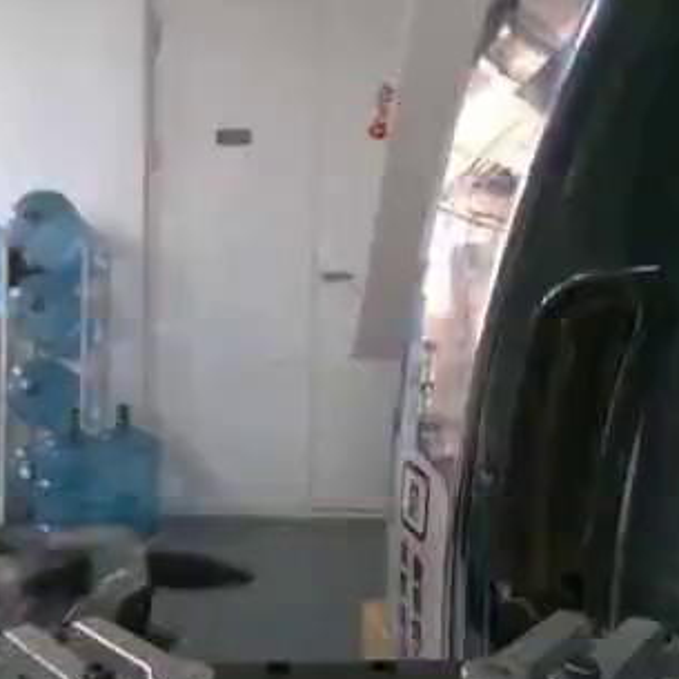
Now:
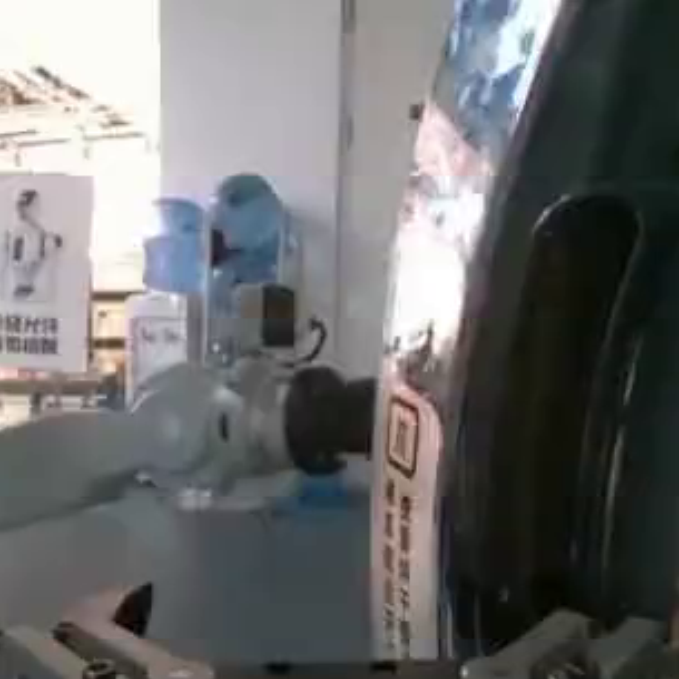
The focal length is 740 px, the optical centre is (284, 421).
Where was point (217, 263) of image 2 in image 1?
[15, 284]
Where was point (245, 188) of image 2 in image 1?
[47, 205]
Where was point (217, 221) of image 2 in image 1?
[15, 239]
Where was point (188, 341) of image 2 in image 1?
out of view
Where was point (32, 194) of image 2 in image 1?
out of view
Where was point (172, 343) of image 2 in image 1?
out of view
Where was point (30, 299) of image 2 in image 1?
out of view
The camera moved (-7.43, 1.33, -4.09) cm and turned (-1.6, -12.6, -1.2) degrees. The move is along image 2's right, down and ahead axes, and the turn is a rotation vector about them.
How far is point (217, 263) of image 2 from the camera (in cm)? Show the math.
Match in image 1: (15, 284)
Lens distortion: small
With the camera's turn undone = (15, 284) rotated by (1.6, 12.6, 1.2) degrees = (190, 266)
Shift in x = 190 - 217 = -27 px
Pixels from centre = 190 - 284 = -94 px
Depth = (focal length * move right - pixels from centre * move ahead) / shift = (740 * (-7.43) - (-94) * (-4.09)) / (-27) = (-5498.2 - 384.46) / (-27) = -5882.66 / (-27) = 217.9 cm
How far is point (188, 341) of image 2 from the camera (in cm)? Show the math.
Match in image 1: out of view, so can't triangulate
Estimated depth ≈ 224.9 cm
